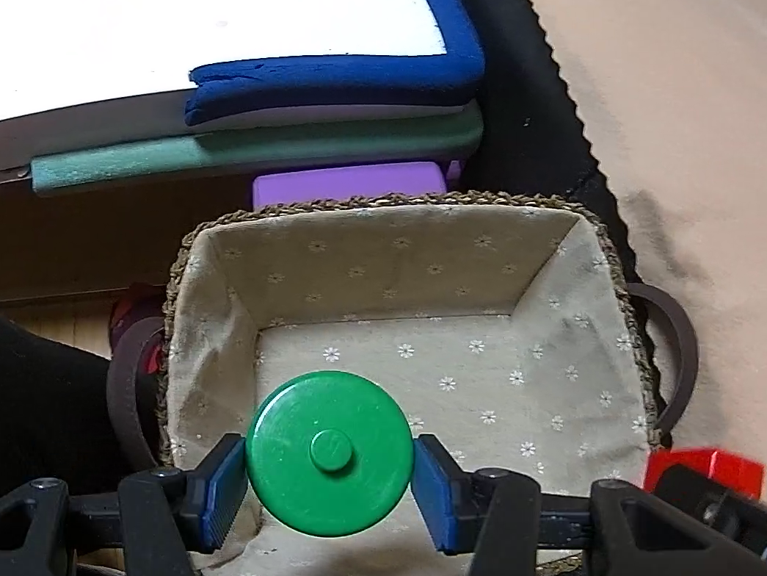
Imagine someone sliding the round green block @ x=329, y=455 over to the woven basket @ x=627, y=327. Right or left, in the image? right
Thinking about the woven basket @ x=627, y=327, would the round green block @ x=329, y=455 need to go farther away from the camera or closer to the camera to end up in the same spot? farther
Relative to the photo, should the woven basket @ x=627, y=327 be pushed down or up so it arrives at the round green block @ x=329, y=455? down
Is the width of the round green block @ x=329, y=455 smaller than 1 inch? no
